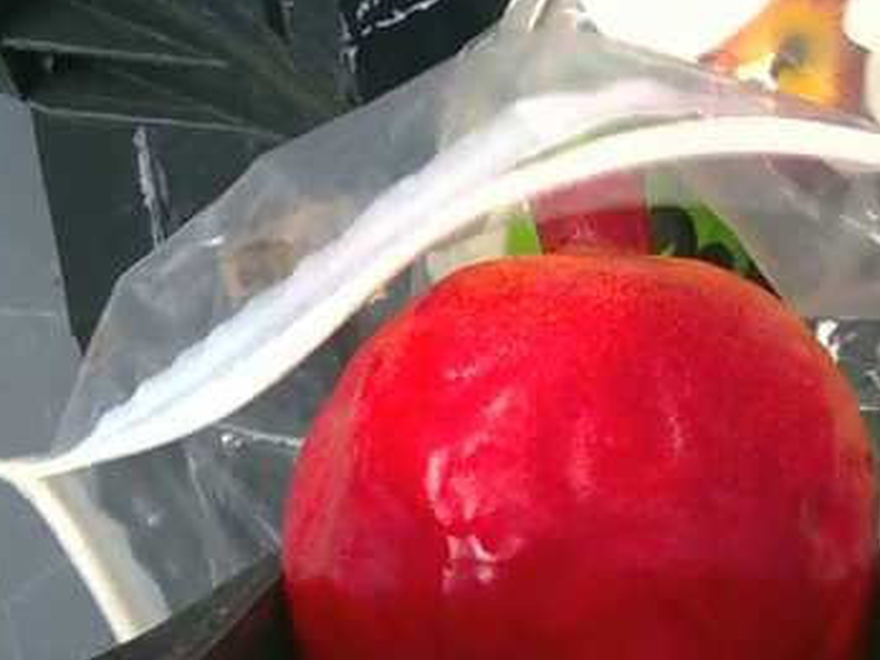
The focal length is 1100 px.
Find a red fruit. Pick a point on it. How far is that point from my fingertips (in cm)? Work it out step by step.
Where the fingertips would meet: at (584, 569), depth ≈ 14.9 cm
Red fruit: at (585, 504), depth ≈ 10.6 cm
Forward = object depth - fingertip depth = 10.6 - 14.9 = -4.3 cm
Right of the fingertips ≈ 0.1 cm
Down from the fingertips ≈ -1.2 cm
Total distance = sqrt(forward^2 + right^2 + down^2) = sqrt((-4.3)^2 + 0.1^2 + (-1.2)^2) = 4.5 cm
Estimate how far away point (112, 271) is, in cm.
41.3
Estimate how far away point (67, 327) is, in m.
0.42
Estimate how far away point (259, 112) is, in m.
0.25
